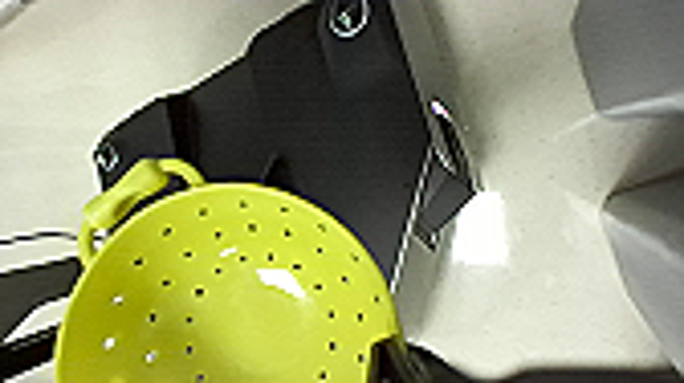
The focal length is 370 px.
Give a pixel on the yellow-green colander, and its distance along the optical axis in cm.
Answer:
(225,295), 15.6 cm

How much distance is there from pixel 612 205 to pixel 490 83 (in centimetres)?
28.0

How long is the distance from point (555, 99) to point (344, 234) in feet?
2.05

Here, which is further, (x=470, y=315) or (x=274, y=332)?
(x=470, y=315)

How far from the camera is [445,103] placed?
49.7cm

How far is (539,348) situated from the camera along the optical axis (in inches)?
26.63

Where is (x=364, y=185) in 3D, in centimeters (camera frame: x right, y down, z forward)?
(2.9, -0.8, 46.1)

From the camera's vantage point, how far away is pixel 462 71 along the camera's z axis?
67.7cm

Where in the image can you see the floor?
(478, 230)

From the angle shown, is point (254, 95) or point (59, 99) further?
point (59, 99)

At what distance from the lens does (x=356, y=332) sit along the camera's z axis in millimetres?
152

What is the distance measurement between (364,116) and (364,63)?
0.218 feet

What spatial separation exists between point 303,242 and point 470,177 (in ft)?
1.23

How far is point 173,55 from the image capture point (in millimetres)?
975

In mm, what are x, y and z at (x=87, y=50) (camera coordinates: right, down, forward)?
(-772, -429, 1118)

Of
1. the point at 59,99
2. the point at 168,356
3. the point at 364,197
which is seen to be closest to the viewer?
the point at 168,356

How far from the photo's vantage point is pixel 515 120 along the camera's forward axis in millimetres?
652

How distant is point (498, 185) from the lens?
2.207 feet

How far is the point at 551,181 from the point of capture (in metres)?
0.64
